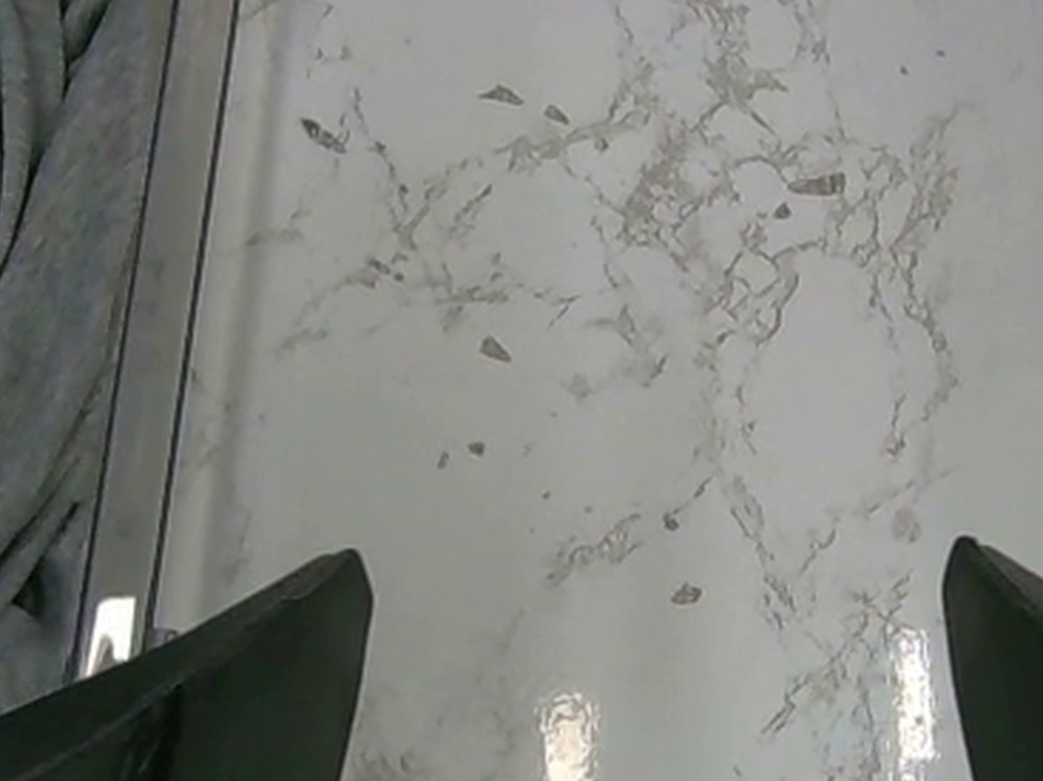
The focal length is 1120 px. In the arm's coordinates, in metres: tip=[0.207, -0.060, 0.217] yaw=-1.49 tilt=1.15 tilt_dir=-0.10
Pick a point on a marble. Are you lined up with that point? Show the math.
Marble: at (791, 171)
Where the gripper would land if lowered straight down: (402, 652)
Gap right in the image ≈ 0.136 m
Gap up in the image ≈ 0.182 m
Image right, in the arm's axes = (cos(yaw), sin(yaw)) = (cos(-1.49), sin(-1.49)) = (0.081, -0.997)
Image up, in the arm's axes = (-sin(yaw), cos(yaw)) = (0.997, 0.081)
Move = gap right · image right + gap up · image up = 0.136 · (0.081, -0.997) + 0.182 · (0.997, 0.081) = (0.192, -0.121) m
Goal = tip + move = (0.207, -0.060) + (0.192, -0.121) = (0.399, -0.181) m
Distance to move = √(0.192² + (-0.121)²) = 0.227 m
Lined up (within 0.02 m)? 0.227 ≥ 0.02, so no
